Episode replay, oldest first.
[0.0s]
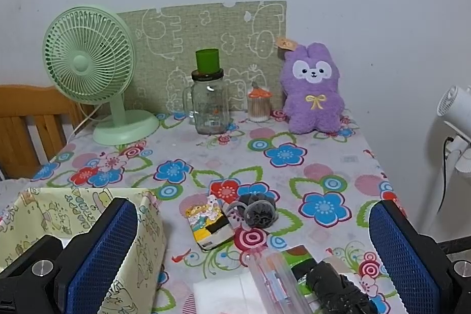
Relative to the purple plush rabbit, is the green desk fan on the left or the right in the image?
Left.

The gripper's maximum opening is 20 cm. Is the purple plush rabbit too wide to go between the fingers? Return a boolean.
False

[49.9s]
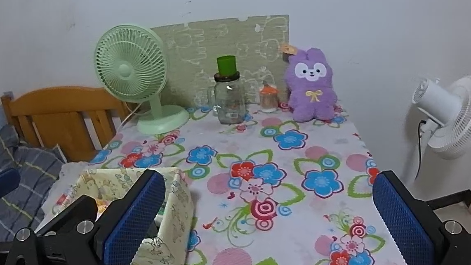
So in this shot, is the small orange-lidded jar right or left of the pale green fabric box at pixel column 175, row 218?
Right.

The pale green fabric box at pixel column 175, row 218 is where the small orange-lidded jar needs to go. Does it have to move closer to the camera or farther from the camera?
Closer.

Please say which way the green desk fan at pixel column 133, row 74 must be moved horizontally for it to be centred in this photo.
Right.

